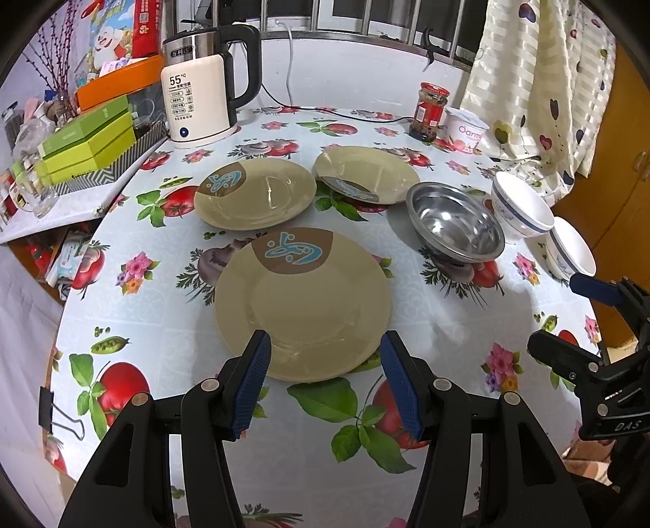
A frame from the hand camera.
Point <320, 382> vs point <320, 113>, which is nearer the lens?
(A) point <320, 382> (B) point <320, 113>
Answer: A
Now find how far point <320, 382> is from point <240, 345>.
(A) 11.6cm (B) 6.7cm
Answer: B
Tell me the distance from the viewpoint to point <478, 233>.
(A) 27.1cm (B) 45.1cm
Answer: A
